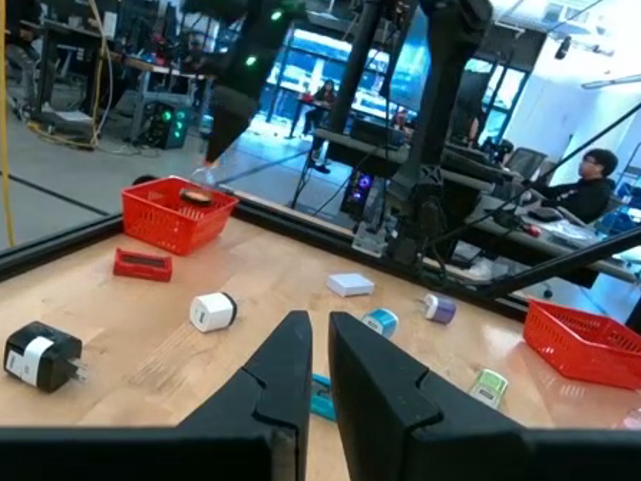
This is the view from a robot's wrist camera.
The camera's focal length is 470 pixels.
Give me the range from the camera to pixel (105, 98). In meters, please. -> 4.099 meters
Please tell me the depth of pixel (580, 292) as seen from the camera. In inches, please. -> 41.5 inches
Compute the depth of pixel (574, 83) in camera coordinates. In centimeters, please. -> 416.2 centimeters
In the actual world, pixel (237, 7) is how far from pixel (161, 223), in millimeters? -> 266 millimeters
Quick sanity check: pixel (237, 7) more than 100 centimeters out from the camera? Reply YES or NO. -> NO
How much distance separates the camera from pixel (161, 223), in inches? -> 21.8 inches
